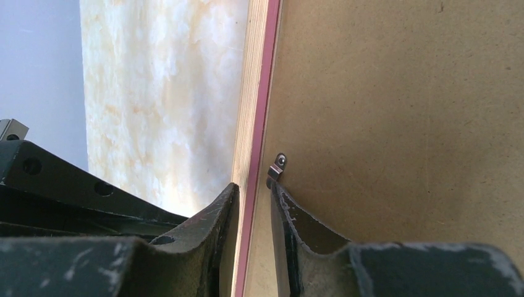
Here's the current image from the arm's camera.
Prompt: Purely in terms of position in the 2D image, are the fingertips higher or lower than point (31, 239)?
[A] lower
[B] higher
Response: B

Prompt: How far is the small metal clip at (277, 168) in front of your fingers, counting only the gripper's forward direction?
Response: 0.9 cm.

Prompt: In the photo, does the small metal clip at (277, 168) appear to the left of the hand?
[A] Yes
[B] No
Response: B

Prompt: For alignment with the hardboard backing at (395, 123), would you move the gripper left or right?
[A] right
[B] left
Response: A

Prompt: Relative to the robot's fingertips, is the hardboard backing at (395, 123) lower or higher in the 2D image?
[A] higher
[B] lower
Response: A

